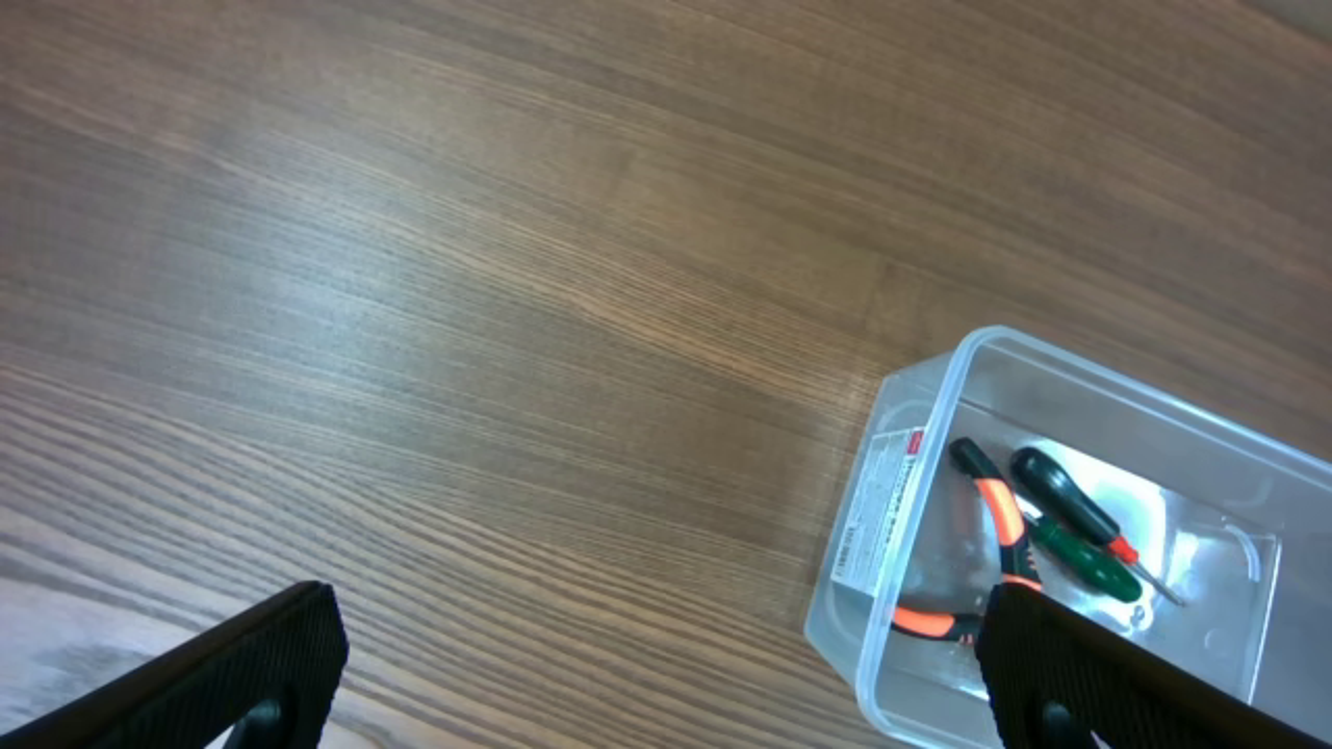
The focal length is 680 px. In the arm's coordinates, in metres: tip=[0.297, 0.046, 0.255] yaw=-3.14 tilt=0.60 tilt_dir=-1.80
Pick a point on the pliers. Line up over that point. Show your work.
Pliers: pixel (954, 627)
Where the gripper would land: (585, 502)
Offset right in the picture: about 0.202 m
Offset up in the picture: about -0.067 m
Picture right, in the arm's axes = (cos(yaw), sin(yaw)) = (cos(-3.14), sin(-3.14)) = (-1.000, -0.002)
Picture up, in the arm's axes = (-sin(yaw), cos(yaw)) = (0.002, -1.000)
Move = offset right * picture right + offset up * picture up = 0.202 * (-1.000, -0.002) + (-0.067) * (0.002, -1.000) = (-0.202, 0.067) m
New position = tip + move = (0.297, 0.046) + (-0.202, 0.067) = (0.095, 0.113) m
Distance to move = sqrt((-0.202)^2 + 0.067^2) = 0.213 m
Lined up before the move (within 0.02 m)? 0.213 >= 0.02, so no
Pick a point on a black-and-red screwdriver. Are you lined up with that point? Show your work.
Black-and-red screwdriver: pixel (1056, 496)
Where the gripper would land: (585, 502)
Offset right in the picture: about 0.265 m
Offset up in the picture: about 0.005 m
Picture right, in the arm's axes = (cos(yaw), sin(yaw)) = (cos(-3.14), sin(-3.14)) = (-1.000, -0.002)
Picture up, in the arm's axes = (-sin(yaw), cos(yaw)) = (0.002, -1.000)
Move = offset right * picture right + offset up * picture up = 0.265 * (-1.000, -0.002) + 0.005 * (0.002, -1.000) = (-0.265, -0.006) m
New position = tip + move = (0.297, 0.046) + (-0.265, -0.006) = (0.032, 0.040) m
Distance to move = sqrt((-0.265)^2 + (-0.006)^2) = 0.265 m
Lined up (within 0.02 m)? 0.265 >= 0.02, so no
